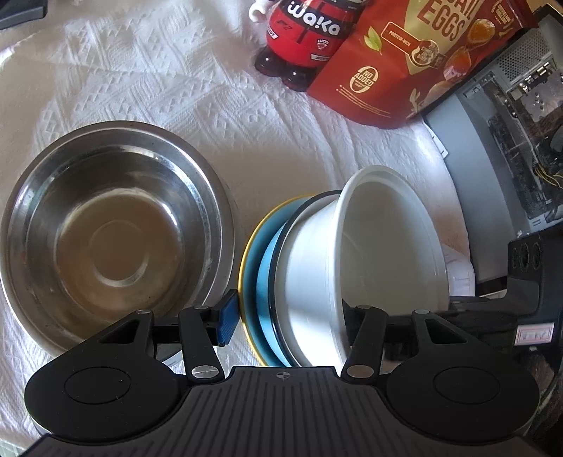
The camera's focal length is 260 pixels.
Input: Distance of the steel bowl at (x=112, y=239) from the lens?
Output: The depth is 7.2 inches.
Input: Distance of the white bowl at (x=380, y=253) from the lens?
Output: The depth is 7.1 inches.
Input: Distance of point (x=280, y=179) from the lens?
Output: The depth is 10.9 inches.
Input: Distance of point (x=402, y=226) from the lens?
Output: The depth is 6.7 inches.
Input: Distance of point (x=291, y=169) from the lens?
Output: The depth is 11.2 inches.
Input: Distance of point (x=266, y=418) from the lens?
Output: The depth is 1.8 inches.
